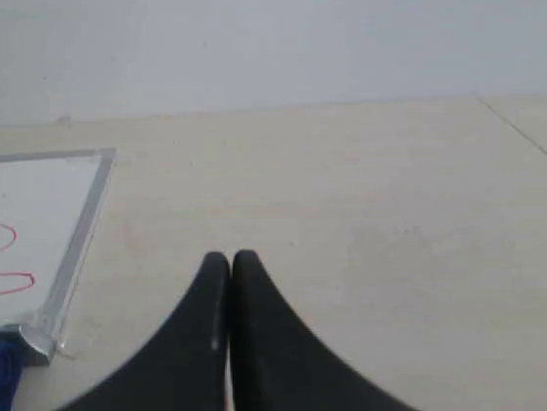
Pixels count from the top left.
- lateral gap from the fingertips to the short red stroke at (7, 228): left: 22 centimeters
- the short red stroke at (7, 228) ahead of fingertips along the tool axis: 32 centimeters
